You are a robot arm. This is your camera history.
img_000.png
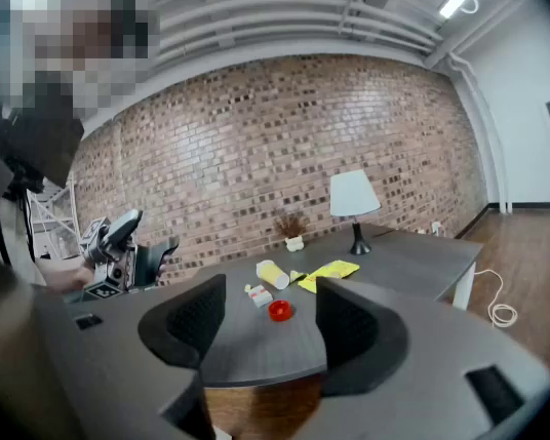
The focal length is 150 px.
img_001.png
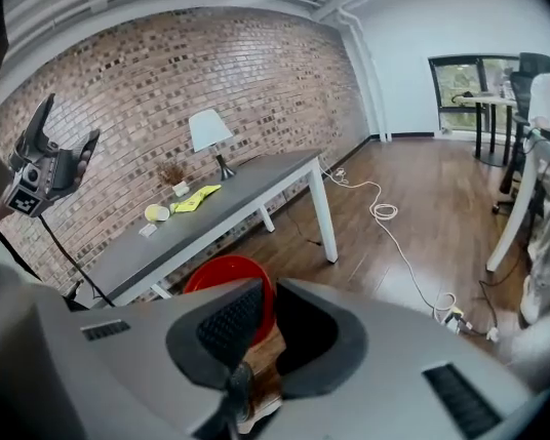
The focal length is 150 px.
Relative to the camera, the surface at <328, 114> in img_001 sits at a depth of 72.6 in.
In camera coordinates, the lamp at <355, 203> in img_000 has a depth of 22.8 in.
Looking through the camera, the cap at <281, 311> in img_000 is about 16.8 in away.
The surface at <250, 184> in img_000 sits 43.2 in from the camera.
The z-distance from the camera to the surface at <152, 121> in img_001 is 31.6 in.
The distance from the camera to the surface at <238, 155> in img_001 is 50.8 in.
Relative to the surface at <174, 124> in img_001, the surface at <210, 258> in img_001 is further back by 19.7 in.
